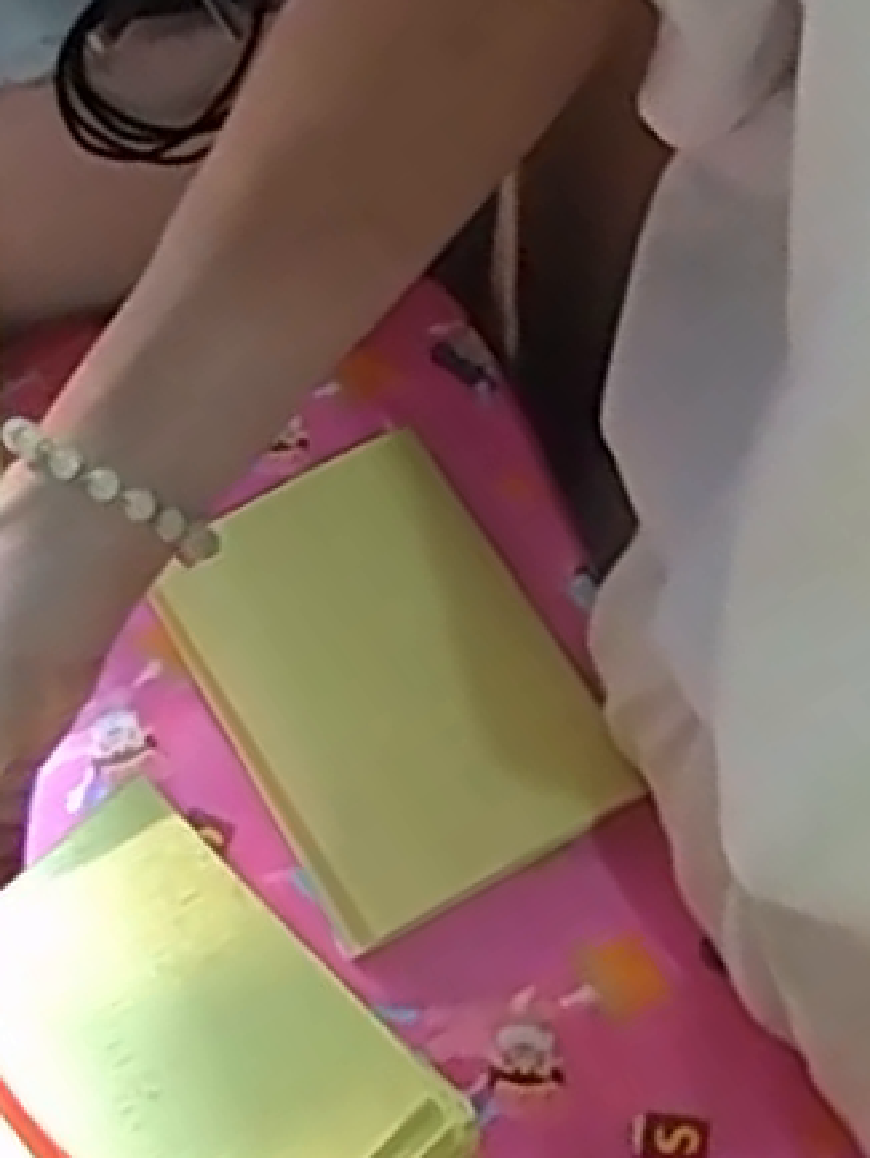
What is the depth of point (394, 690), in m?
0.60
